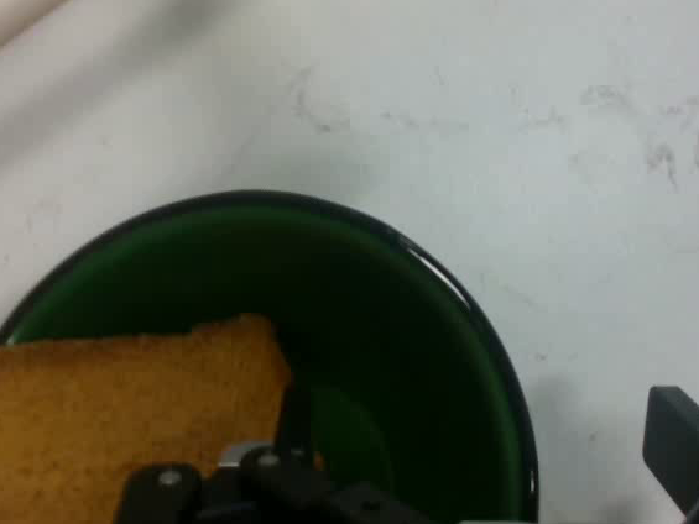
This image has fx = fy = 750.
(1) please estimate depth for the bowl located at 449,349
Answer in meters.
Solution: 0.231 m.
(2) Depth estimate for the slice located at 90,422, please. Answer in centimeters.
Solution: 19.5 cm.
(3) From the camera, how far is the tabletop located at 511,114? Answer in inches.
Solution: 11.3 in.
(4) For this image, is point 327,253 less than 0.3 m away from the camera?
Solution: Yes.
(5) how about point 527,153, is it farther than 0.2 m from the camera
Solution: Yes.
